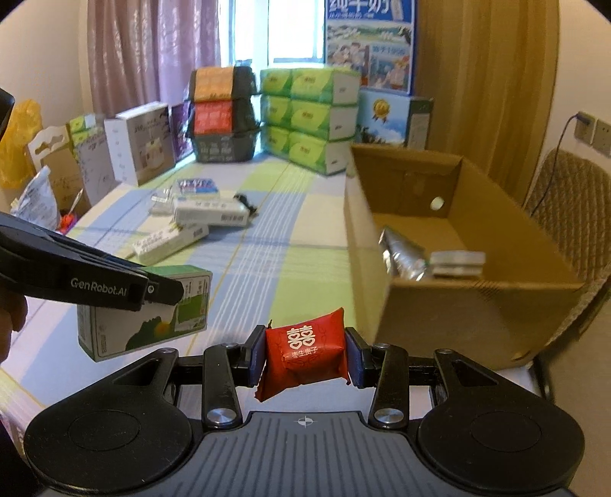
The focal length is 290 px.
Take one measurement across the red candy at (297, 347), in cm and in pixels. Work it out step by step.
Actual size ~ 2.8 cm
Edges: (293, 325), (306, 384)
Size in the image = sqrt((306 - 293)**2 + (384 - 325)**2) = 60 px
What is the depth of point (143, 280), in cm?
12.7
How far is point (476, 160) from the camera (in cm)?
73.2
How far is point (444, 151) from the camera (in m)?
0.73
